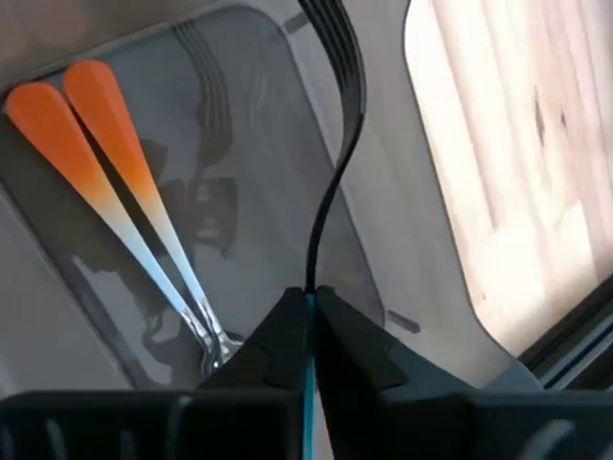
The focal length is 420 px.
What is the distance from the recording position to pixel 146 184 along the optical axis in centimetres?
15.4

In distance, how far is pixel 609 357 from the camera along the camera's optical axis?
1.002 feet

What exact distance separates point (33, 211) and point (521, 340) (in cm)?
28.9

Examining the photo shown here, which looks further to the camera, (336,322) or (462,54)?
(462,54)

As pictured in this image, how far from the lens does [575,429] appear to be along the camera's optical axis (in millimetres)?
38

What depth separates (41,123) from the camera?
13.5 centimetres

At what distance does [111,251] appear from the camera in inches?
6.14

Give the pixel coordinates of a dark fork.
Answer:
[340, 77]

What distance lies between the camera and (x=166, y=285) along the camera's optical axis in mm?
167

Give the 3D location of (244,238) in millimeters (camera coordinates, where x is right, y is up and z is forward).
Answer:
(-27, -4, 181)

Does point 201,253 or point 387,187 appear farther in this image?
point 387,187

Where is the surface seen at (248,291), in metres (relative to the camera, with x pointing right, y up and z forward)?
(-0.027, -0.028, 0.186)

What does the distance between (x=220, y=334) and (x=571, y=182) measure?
238 millimetres

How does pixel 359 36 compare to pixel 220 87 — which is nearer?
pixel 220 87

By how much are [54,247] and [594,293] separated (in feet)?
1.109

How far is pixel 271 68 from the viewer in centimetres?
17.2

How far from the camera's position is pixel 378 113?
0.201 m
